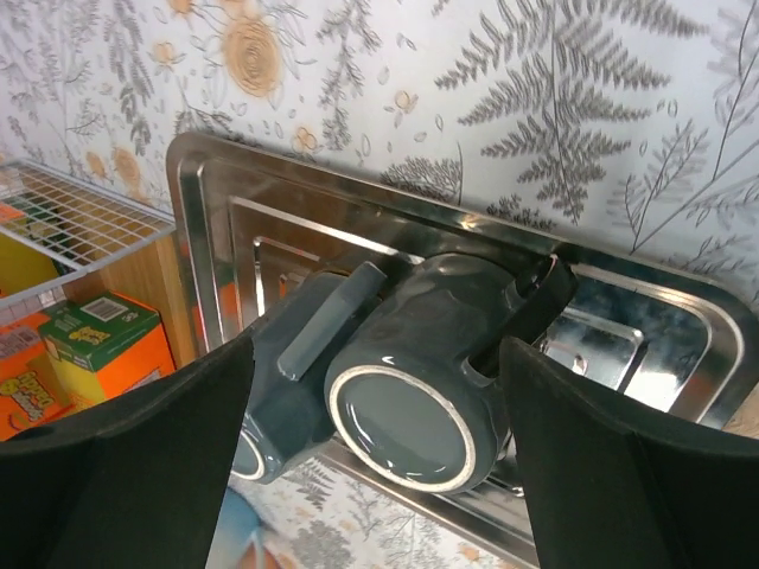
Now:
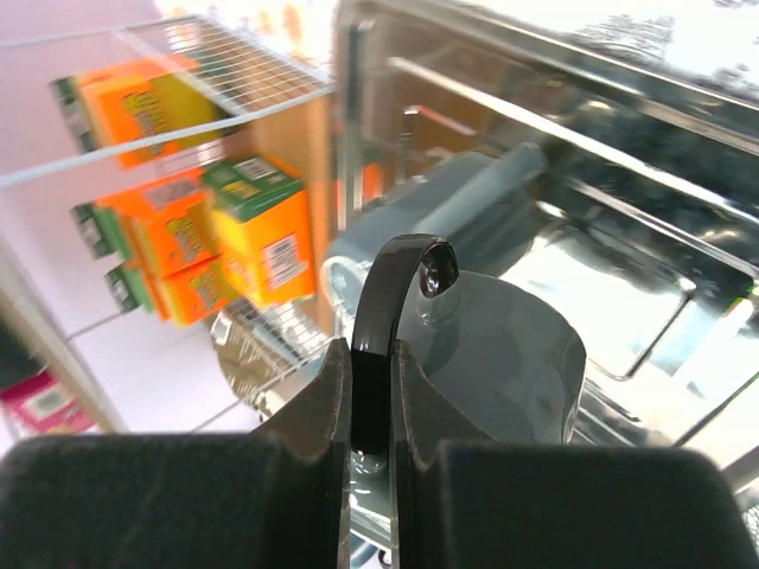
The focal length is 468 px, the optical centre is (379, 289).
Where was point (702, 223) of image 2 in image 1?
hidden
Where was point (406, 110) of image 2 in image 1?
[252, 242]
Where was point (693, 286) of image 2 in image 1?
hidden
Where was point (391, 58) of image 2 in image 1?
[229, 197]
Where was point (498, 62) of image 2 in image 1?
[327, 198]
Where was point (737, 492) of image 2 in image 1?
hidden
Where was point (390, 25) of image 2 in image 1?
[222, 170]
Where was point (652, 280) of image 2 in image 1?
hidden
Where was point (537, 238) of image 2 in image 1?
hidden
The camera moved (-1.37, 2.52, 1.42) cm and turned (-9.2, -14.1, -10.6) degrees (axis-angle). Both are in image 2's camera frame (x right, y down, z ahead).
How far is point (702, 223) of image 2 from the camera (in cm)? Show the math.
Same point in image 1: hidden, so can't triangulate
Depth ≈ 21.1 cm
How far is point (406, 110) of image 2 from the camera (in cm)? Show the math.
Same point in image 1: (252, 242)
Lens distortion: small
Without the rotation = (252, 242) rotated by (9.2, 14.1, 10.6) degrees = (385, 155)
Shift in y = 155 - 110 = 45 px
Pixels from centre = 155 - 289 = -134 px
Depth = (focal length * move down - pixels from centre * move ahead) / shift = (468 * 2.52 - (-134) * 1.42) / 45 = (1179.36 - (-190.28)) / 45 = 1369.64 / 45 = 30.4 cm
